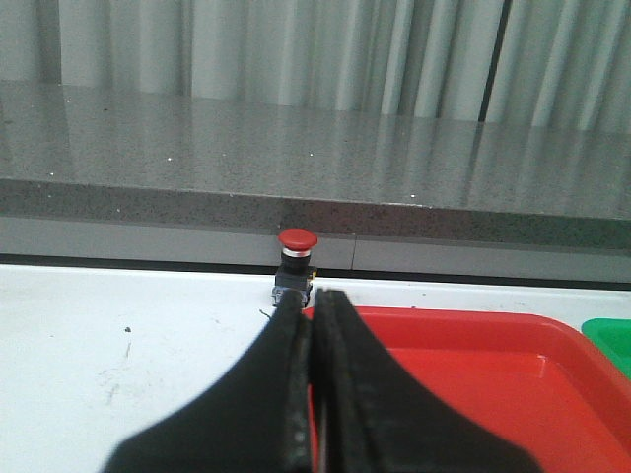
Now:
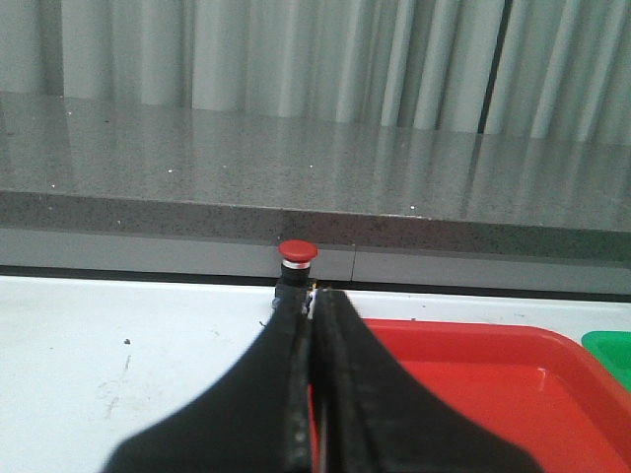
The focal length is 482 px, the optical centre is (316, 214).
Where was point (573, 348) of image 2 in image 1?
[573, 335]
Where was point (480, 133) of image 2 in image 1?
[481, 122]
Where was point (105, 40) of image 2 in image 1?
[103, 27]
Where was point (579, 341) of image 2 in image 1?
[579, 329]
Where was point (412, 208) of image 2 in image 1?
[413, 196]
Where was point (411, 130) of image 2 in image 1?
[412, 119]
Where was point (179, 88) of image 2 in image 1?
[178, 75]
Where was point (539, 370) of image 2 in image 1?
[539, 357]
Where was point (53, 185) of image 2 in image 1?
[52, 173]
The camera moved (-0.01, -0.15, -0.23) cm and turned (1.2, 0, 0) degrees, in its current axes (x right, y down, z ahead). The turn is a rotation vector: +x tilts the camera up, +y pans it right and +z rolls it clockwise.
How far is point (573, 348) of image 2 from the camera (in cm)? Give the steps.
Match in image 1: (573, 335)
Lens distortion: small
Corrected for the turn = (573, 335) rotated by (-1.2, 0, 0) degrees = (574, 346)
Shift in y = 346 - 348 = -2 px, too small to triangulate
Estimated depth ≈ 43.0 cm
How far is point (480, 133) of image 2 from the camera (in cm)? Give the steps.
Match in image 1: (481, 122)
Lens distortion: small
Corrected for the turn = (481, 122) rotated by (-1.2, 0, 0) degrees = (480, 132)
Shift in y = 132 - 133 = -1 px, too small to triangulate
Estimated depth ≈ 106.6 cm
